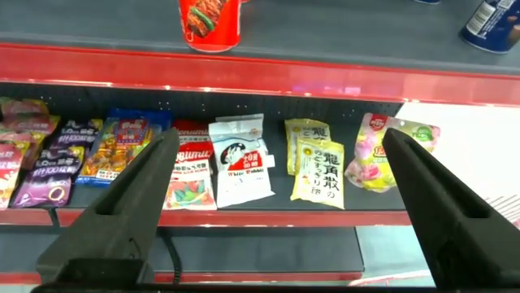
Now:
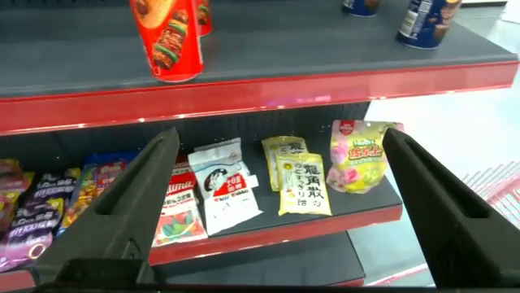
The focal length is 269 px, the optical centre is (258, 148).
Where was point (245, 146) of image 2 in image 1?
[268, 123]
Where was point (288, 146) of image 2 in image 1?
[312, 131]
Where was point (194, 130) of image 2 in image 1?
[218, 99]
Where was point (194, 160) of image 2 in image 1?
[214, 130]
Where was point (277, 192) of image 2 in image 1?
[292, 176]
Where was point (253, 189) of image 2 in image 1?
[269, 169]
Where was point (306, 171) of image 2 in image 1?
[326, 159]
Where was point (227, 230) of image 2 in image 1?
[236, 206]
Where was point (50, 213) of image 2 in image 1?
[71, 160]
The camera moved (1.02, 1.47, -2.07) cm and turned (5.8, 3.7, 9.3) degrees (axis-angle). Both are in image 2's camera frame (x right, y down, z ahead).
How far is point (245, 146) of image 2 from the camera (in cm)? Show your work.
In image 1: (268, 123)
Lens distortion: small
Without the rotation = (268, 123) rotated by (-5.8, -3.7, -9.3) degrees = (249, 150)
Parallax in x = 249 - 245 = 4 px, too small to triangulate
Depth ≈ 84.9 cm
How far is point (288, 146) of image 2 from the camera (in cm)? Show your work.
In image 1: (312, 131)
Lens distortion: small
Without the rotation = (312, 131) rotated by (-5.8, -3.7, -9.3) degrees = (293, 151)
Parallax in x = 293 - 288 = 5 px, too small to triangulate
Depth ≈ 81.7 cm
